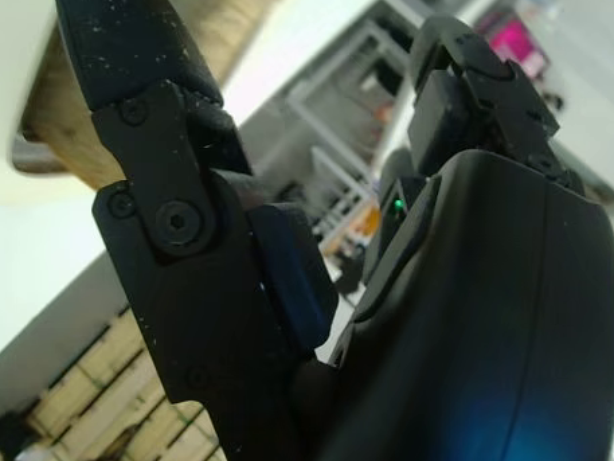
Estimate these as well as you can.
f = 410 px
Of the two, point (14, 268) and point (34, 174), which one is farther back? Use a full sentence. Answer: Of the two, point (14, 268) and point (34, 174), the farther is point (14, 268).
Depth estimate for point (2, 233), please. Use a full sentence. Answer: The scene depth at point (2, 233) is 0.42 meters.
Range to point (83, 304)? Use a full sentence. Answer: The distance between the lens and point (83, 304) is 3.25 meters.
